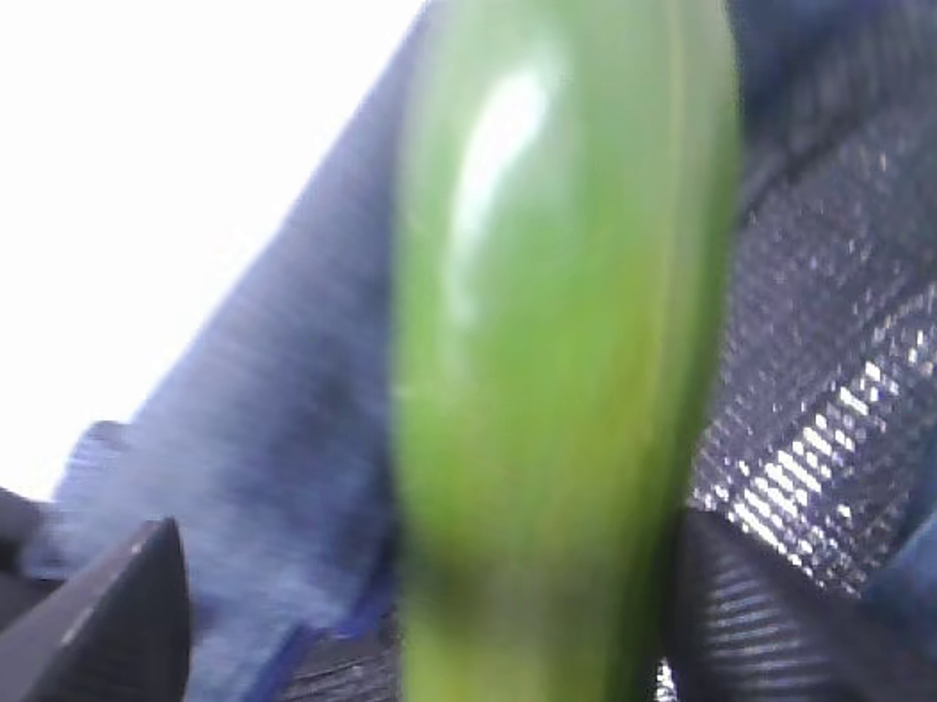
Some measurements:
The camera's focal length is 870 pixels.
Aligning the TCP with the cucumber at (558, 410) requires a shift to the right.
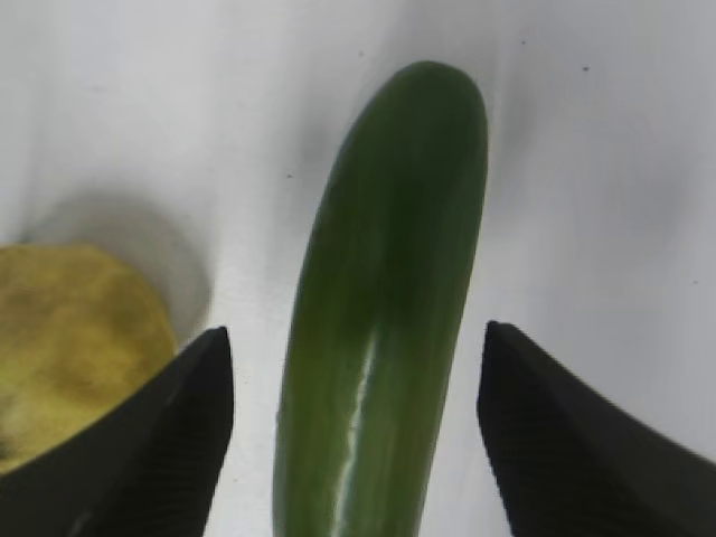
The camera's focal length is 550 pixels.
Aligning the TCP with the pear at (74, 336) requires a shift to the left.
